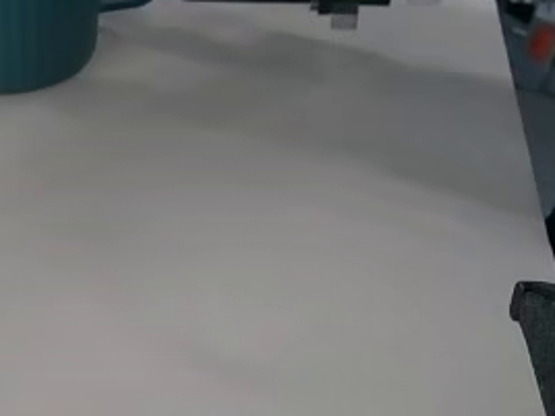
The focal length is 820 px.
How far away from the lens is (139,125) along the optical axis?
0.893ft

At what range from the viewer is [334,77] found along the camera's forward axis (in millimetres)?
318

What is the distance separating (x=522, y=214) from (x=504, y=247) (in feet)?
0.064

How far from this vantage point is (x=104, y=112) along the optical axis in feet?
0.899

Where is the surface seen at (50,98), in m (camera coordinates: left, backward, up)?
(0.078, -0.275, 0.038)

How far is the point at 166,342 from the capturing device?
20.2cm

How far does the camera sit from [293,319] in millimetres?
217

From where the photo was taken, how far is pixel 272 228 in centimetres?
24.4

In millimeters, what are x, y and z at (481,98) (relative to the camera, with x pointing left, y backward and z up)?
(-76, -323, 41)

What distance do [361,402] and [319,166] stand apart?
94mm

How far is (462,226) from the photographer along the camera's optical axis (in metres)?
0.261

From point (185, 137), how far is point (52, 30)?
0.183 ft

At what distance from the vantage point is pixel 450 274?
24.4cm

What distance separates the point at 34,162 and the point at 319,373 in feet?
0.362

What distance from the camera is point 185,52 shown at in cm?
31.3

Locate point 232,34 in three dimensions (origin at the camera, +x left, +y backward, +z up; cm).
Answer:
(1.8, -33.0, 6.9)
